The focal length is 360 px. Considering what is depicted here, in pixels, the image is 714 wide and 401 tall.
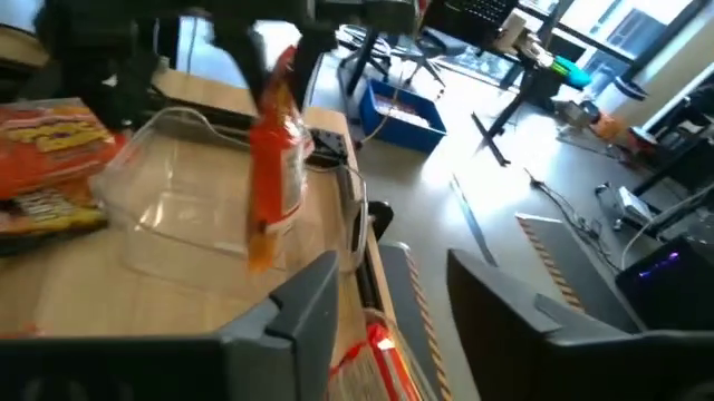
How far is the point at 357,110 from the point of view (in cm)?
265.8

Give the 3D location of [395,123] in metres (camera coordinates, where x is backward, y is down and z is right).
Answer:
(-2.467, -0.525, 0.216)

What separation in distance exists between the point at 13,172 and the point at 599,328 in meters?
0.449

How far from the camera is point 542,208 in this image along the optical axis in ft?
9.024

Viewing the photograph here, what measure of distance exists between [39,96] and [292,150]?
1.360ft

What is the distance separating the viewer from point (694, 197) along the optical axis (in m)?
2.765

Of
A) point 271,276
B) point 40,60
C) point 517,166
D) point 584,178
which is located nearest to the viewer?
point 271,276

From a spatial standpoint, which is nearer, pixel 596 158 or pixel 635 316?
pixel 635 316

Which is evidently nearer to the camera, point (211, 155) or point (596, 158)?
point (211, 155)

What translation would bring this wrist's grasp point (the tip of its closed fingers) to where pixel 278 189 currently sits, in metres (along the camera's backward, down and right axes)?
(-0.120, -0.025, -0.065)

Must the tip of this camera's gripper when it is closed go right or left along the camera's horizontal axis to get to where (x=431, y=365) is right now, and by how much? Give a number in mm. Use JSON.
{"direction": "right", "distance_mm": 250}

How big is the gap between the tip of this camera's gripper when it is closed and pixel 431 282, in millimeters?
1706

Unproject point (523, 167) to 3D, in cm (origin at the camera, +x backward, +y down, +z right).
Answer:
(-314.0, -28.3, 139.2)

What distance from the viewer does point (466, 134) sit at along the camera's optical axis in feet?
10.487

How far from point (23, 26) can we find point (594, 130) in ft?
18.548

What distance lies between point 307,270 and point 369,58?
2.860 meters

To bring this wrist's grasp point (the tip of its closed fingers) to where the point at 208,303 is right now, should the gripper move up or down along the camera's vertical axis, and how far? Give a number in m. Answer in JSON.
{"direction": "down", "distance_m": 0.092}

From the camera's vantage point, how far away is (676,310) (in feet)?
7.030

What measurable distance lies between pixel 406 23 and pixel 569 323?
0.716ft

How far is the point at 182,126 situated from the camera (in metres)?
0.536

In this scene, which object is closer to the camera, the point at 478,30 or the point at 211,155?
the point at 211,155

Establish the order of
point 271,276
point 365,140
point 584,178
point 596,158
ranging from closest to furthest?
point 271,276
point 365,140
point 584,178
point 596,158

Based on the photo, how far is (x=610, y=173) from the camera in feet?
13.033

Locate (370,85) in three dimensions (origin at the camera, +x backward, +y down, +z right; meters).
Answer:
(-2.628, -0.836, 0.052)

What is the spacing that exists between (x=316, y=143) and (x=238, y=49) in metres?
0.394

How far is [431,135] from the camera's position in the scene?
254.7cm

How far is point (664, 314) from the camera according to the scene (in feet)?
7.153
